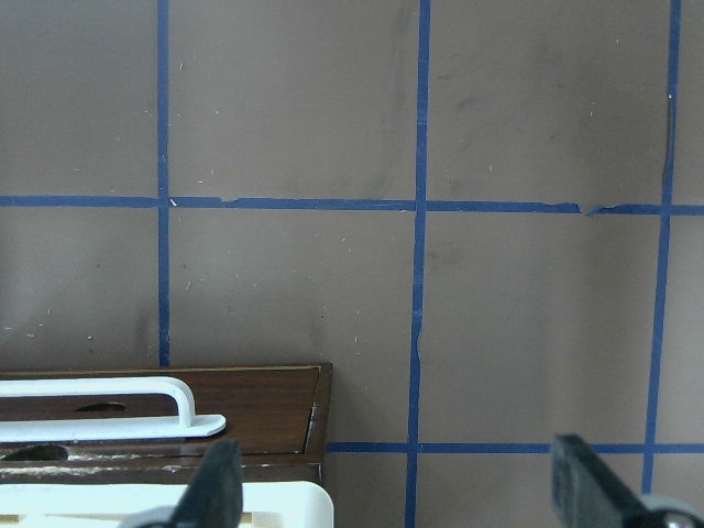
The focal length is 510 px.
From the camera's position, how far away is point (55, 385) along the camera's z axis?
0.366m

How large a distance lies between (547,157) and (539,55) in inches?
3.76

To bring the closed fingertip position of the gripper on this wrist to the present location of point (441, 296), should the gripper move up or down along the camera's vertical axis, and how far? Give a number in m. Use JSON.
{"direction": "up", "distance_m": 0.028}

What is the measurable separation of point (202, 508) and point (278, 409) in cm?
29.5

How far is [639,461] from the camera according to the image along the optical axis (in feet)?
1.678

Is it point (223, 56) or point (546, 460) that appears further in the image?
point (546, 460)

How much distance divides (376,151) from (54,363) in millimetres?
371

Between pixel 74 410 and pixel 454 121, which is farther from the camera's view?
pixel 454 121

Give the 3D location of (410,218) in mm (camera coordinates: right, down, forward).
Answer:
(55, -45, 489)

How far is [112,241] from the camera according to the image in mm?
485

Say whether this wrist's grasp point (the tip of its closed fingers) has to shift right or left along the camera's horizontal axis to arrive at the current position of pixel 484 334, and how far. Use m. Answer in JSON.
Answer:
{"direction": "right", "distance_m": 0.116}

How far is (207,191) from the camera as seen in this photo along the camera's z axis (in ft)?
1.586

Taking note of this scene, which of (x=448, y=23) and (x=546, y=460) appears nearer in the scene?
(x=448, y=23)

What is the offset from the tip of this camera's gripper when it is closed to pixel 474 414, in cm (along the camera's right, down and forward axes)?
(10.7, 8.9, 34.4)

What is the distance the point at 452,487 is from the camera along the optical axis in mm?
510

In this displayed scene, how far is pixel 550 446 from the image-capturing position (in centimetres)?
50.8

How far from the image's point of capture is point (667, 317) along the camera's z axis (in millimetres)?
501

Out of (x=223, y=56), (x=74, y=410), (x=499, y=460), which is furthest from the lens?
(x=499, y=460)

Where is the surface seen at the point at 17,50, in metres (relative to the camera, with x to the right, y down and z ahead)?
(-0.311, -0.200, 0.470)

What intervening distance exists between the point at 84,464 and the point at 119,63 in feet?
1.174

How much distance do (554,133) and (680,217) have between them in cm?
14.9

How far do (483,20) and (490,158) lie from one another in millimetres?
128

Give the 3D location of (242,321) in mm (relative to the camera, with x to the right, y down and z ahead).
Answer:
(-107, 54, 493)

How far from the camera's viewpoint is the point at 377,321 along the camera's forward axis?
0.496m

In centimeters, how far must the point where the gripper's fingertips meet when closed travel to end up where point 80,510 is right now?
21.0

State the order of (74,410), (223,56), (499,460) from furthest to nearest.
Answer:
(499,460) → (223,56) → (74,410)

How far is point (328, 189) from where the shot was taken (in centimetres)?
48.5
